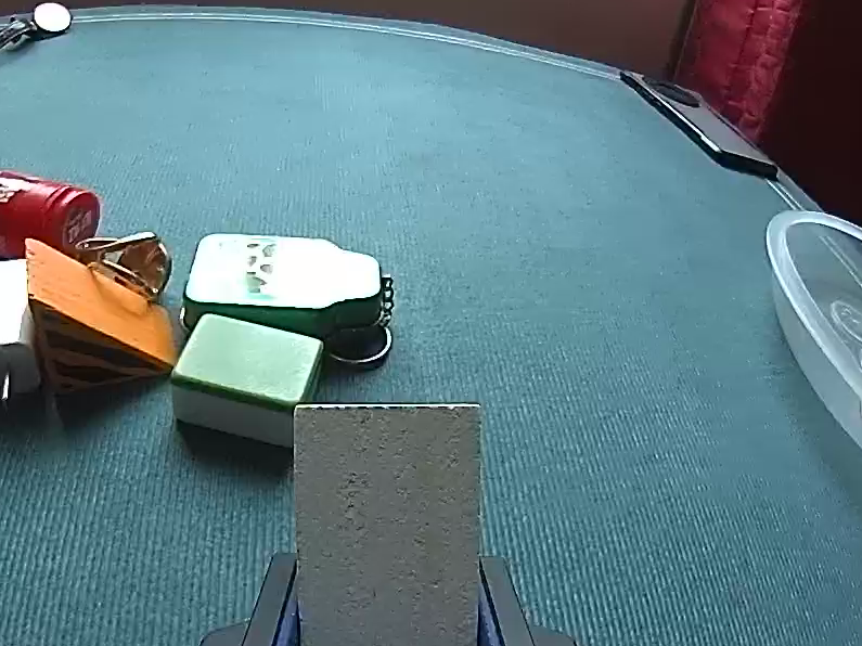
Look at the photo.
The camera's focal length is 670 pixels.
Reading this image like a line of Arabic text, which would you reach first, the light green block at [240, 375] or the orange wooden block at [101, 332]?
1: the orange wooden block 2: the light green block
2: the light green block
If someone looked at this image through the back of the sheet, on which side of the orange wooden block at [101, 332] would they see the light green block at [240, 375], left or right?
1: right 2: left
2: left
